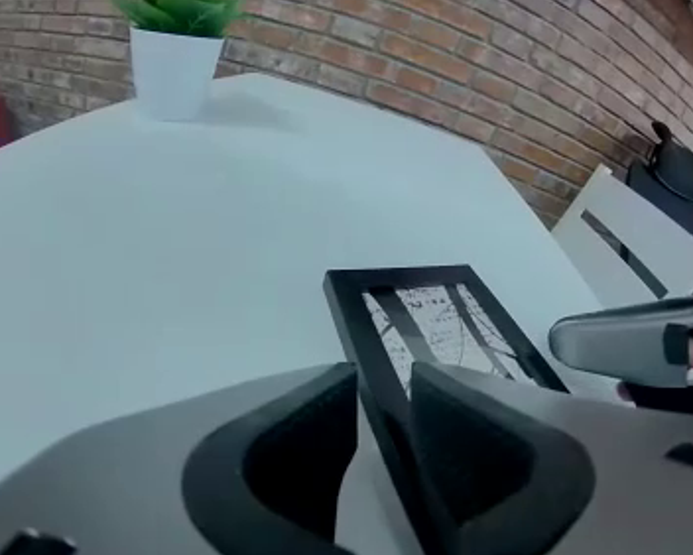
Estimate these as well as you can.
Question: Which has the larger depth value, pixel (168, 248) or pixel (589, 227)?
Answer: Pixel (589, 227)

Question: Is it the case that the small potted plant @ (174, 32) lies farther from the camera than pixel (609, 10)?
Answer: No

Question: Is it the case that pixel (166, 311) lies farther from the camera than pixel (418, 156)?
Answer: No

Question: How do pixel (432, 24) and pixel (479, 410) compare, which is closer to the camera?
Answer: Pixel (479, 410)

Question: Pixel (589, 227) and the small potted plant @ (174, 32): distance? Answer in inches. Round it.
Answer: 32 inches

